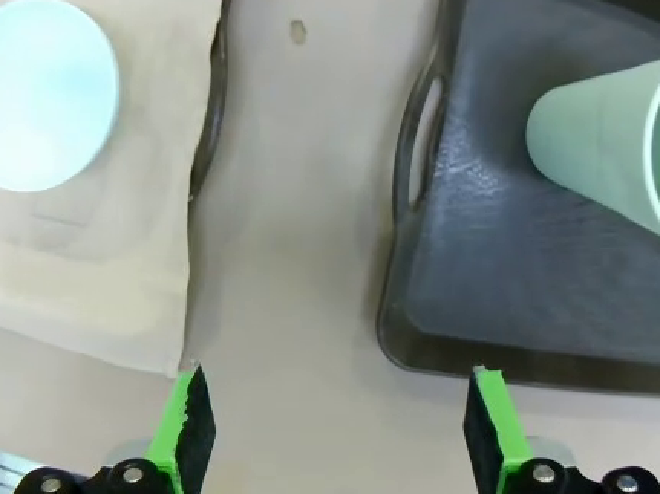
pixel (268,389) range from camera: 38.4 cm
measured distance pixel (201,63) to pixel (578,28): 24.6 cm
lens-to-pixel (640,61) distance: 33.2 cm
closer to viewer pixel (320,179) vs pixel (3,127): Pixel (3,127)
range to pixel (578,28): 32.6 cm
